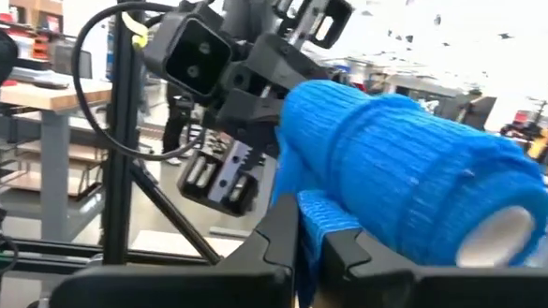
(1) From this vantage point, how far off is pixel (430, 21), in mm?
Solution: About 4530 millimeters from the camera.
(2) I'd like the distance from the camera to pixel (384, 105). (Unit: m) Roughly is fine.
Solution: It's about 0.10 meters away.
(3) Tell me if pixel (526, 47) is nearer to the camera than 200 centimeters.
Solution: no
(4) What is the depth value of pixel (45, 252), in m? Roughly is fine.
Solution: Somewhere near 0.59 meters.
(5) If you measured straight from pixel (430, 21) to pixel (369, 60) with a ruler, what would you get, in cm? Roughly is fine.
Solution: That's roughly 100 centimeters.
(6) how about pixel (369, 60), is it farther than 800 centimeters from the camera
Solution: no
